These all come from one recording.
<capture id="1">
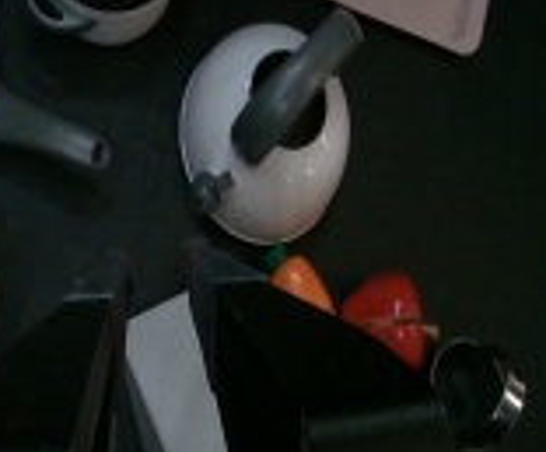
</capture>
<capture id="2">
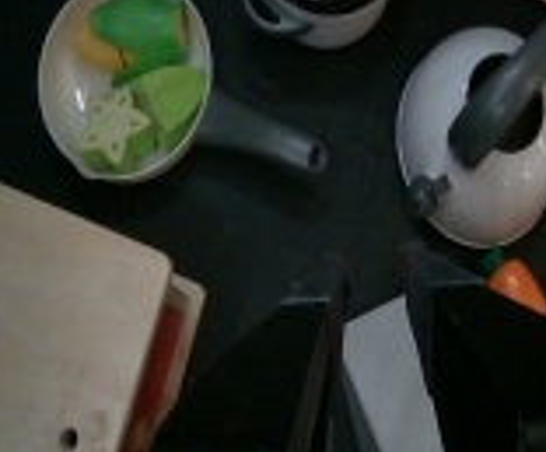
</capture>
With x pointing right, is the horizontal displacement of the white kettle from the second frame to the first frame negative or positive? Negative
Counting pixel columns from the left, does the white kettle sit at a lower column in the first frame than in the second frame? Yes
